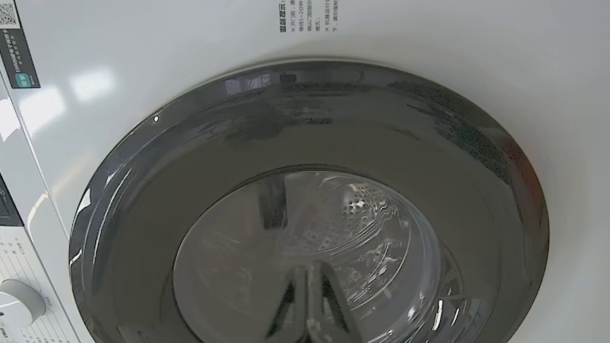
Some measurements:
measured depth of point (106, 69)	0.261 m.
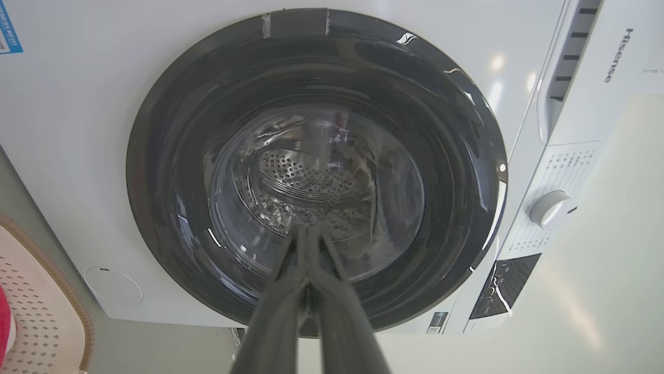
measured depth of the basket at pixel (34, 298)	0.322 m.
